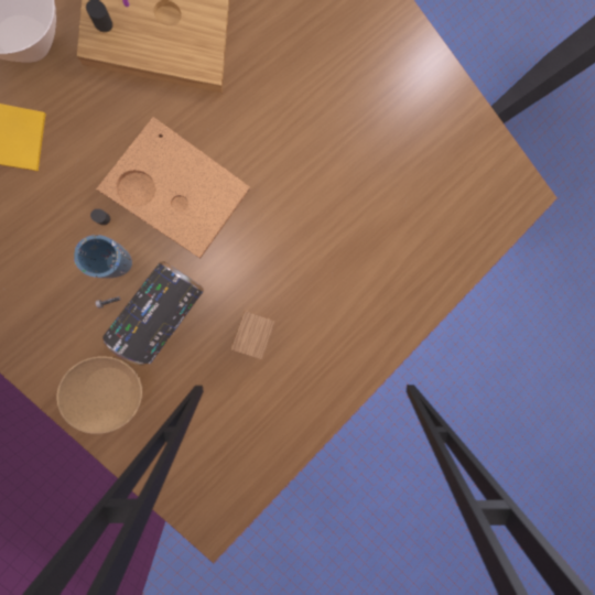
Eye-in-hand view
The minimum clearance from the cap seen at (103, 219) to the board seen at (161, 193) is 1.8 cm.
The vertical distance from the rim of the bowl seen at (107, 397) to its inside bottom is 2.5 cm.
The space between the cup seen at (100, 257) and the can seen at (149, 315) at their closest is 2.7 cm.
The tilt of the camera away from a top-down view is 11 deg.
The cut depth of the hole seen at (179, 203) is 0.6 cm.
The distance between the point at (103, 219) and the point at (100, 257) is 5.0 cm.
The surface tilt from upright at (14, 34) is 90 deg.
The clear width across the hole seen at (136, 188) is 5.0 cm.
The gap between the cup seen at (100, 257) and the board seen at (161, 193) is 4.6 cm.
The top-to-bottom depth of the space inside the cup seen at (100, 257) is 6.3 cm.
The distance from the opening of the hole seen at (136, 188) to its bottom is 0.9 cm.
